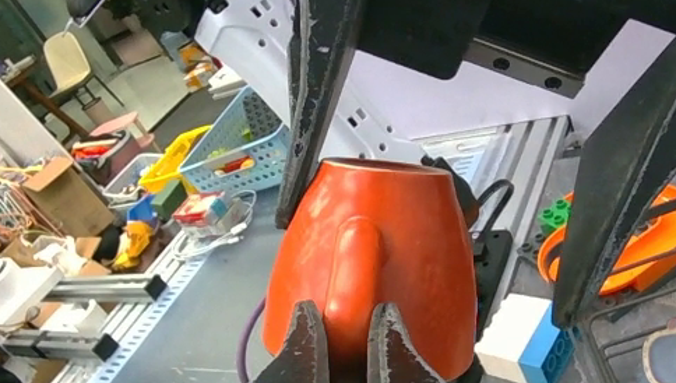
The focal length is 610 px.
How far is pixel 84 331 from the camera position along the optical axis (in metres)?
0.817

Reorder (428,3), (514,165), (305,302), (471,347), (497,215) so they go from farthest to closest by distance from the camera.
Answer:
(514,165) → (497,215) → (428,3) → (471,347) → (305,302)

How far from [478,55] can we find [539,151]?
20.49 inches

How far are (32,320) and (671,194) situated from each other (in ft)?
2.957

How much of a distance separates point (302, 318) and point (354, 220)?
0.129 feet

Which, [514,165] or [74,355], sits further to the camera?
[74,355]

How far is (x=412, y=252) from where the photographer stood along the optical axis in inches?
6.31

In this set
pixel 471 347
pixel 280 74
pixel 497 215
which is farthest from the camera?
pixel 497 215

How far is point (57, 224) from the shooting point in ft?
8.940

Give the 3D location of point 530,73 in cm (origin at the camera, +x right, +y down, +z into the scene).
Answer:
(6.9, -4.2, 21.7)

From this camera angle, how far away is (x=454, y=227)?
0.559ft

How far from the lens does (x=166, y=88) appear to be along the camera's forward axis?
15.907 ft

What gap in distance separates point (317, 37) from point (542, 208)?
0.506 metres

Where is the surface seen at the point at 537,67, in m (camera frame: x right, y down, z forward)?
(0.070, -0.043, 0.213)

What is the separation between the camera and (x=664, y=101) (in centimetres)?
16.2

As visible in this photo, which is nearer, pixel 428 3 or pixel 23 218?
pixel 428 3

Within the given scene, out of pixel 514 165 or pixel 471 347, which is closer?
pixel 471 347

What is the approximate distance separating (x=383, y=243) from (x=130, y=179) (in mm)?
3284

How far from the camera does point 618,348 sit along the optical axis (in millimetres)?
445

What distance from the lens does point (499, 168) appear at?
0.713 m

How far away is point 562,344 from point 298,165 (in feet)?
1.172

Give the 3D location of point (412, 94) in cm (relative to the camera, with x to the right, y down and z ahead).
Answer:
(10.1, -12.8, 81.6)

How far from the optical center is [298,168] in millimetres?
174
